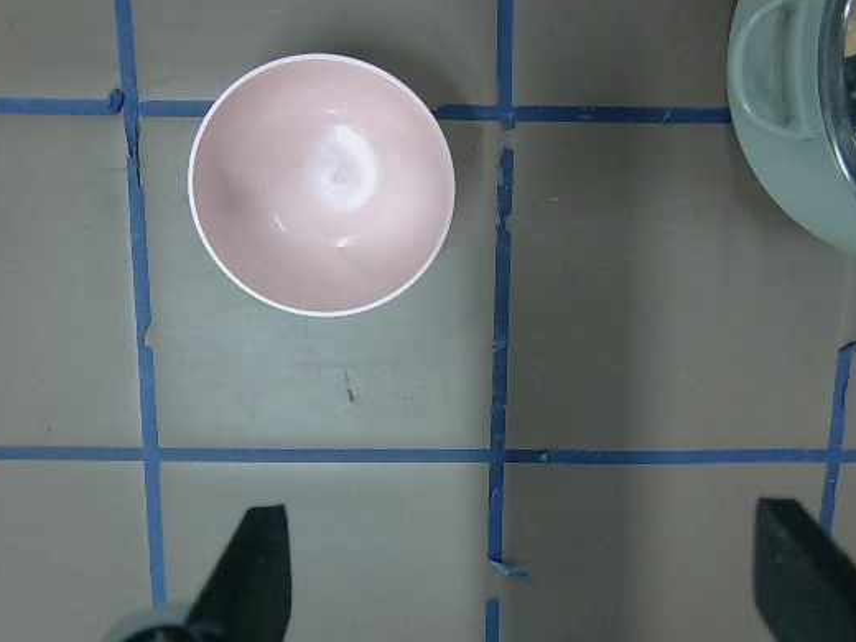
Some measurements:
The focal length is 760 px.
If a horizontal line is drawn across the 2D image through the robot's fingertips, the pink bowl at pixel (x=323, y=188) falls above it.
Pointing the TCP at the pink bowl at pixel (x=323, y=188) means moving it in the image up.
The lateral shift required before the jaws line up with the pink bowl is 9.8cm left.
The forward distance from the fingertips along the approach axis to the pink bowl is 33.2cm.
